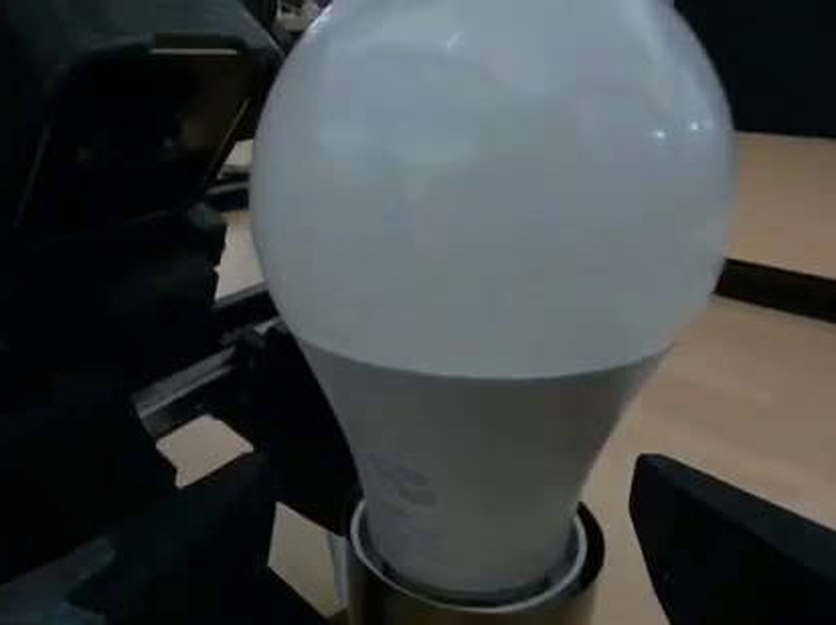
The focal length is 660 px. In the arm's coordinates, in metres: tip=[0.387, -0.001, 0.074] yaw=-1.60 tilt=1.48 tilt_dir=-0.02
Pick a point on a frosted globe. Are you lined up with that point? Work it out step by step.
Frosted globe: at (494, 225)
Spot straight below the gripper: below the image
Gap right in the image: about 0.003 m
Gap up in the image: about -0.023 m, ignoring height (the point only appears above the landing spot because of the viewpoint)
Image right, in the arm's axes = (cos(yaw), sin(yaw)) = (cos(-1.60), sin(-1.60)) = (-0.029, -1.000)
Image up, in the arm's axes = (-sin(yaw), cos(yaw)) = (1.000, -0.029)
Move = gap right * image right + gap up * image up = 0.003 * (-0.029, -1.000) + (-0.023) * (1.000, -0.029) = (-0.023, -0.002) m
New position = tip + move = (0.387, -0.001) + (-0.023, -0.002) = (0.364, -0.003) m
Distance to move = sqrt((-0.023)^2 + (-0.002)^2) = 0.023 m
Lined up (within 0.02 m)? 0.023 >= 0.02, so no
